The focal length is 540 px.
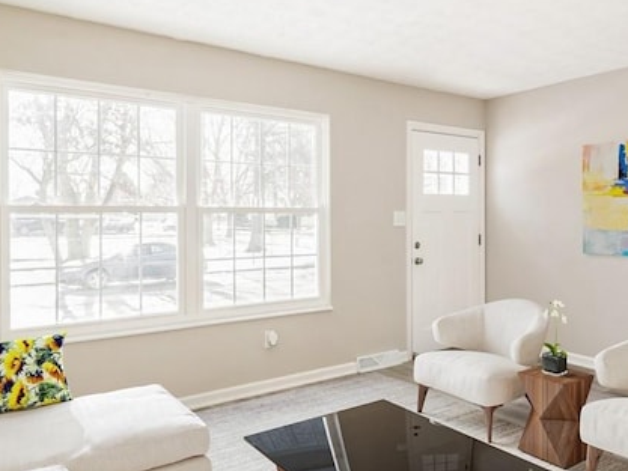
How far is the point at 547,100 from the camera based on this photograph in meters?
4.73

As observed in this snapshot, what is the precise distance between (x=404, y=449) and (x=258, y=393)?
206cm

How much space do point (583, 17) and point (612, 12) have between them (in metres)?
0.16

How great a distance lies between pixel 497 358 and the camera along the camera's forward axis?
3230mm

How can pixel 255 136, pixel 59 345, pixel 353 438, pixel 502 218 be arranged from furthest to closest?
pixel 502 218 → pixel 255 136 → pixel 59 345 → pixel 353 438

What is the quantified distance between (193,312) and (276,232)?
864 millimetres

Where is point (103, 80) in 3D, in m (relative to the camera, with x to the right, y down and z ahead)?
(-1.30, -0.96, 3.43)

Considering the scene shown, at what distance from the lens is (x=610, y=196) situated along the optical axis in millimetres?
4229

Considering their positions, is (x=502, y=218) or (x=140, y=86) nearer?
(x=140, y=86)

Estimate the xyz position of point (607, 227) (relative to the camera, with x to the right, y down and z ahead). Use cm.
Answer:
(243, -6, 426)

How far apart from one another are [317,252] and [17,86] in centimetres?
230

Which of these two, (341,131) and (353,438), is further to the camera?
(341,131)

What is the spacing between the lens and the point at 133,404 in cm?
262

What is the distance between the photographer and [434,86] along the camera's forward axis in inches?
190

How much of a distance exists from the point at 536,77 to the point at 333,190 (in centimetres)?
201

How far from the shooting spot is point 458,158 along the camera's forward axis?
5183 mm

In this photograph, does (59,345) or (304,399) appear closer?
(59,345)

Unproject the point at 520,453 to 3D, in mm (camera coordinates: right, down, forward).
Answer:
(1123, 1186, 2857)

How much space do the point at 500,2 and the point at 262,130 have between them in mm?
1927

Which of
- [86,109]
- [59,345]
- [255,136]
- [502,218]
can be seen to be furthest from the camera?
[502,218]

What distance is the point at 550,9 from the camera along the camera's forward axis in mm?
2992

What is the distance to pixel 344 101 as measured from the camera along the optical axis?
441cm

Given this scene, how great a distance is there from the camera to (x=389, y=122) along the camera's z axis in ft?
15.4
